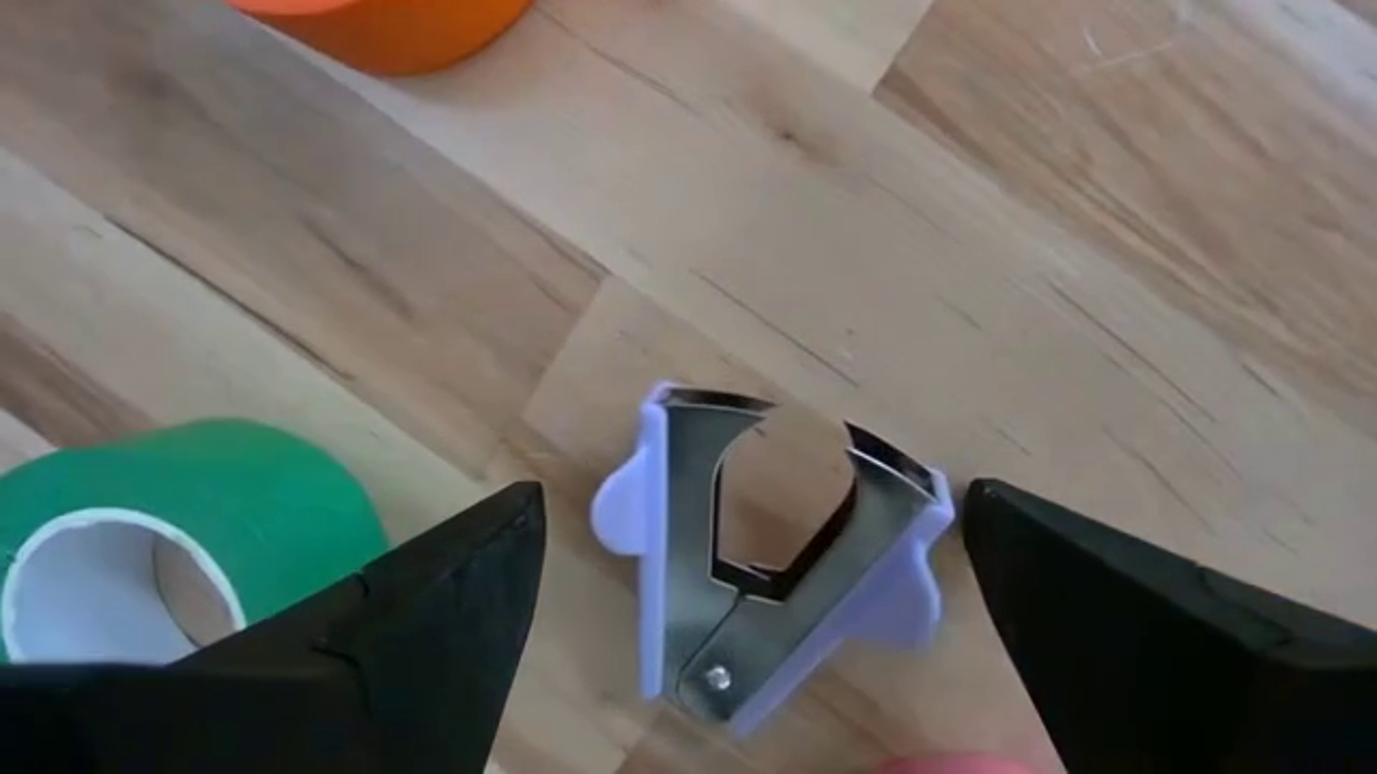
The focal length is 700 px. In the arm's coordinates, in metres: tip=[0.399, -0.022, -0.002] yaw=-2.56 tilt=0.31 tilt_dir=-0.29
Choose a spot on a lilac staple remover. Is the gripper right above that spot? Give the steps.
Lilac staple remover: pixel (693, 564)
Where the gripper would land: (774, 491)
Error right in the image ≈ -0.009 m
Error up in the image ≈ -0.007 m
Image right, in the arm's axes = (cos(yaw), sin(yaw)) = (cos(-2.56), sin(-2.56)) = (-0.836, -0.549)
Image up, in the arm's axes = (-sin(yaw), cos(yaw)) = (0.549, -0.836)
Move = error right × image right + error up × image up = -0.009 × (-0.836, -0.549) + (-0.007) × (0.549, -0.836) = (0.004, 0.011) m
Target = tip + move = (0.399, -0.022) + (0.004, 0.011) = (0.403, -0.011) m
Distance to move = √(0.004² + 0.011²) = 0.012 m
Lined up (within 0.02 m)? 0.012 < 0.02, so yes
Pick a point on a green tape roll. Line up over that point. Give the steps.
Green tape roll: pixel (175, 536)
Where the gripper would land: (774, 491)
Error right in the image ≈ -0.088 m
Error up in the image ≈ -0.004 m
Image right, in the arm's axes = (cos(yaw), sin(yaw)) = (cos(-2.56), sin(-2.56)) = (-0.836, -0.549)
Image up, in the arm's axes = (-sin(yaw), cos(yaw)) = (0.549, -0.836)
Move = error right × image right + error up × image up = -0.088 × (-0.836, -0.549) + (-0.004) × (0.549, -0.836) = (0.071, 0.052) m
Target = tip + move = (0.399, -0.022) + (0.071, 0.052) = (0.470, 0.030) m
Distance to move = √(0.071² + 0.052²) = 0.088 m
Lined up already (within 0.02 m)? 0.088 ≥ 0.02, so no
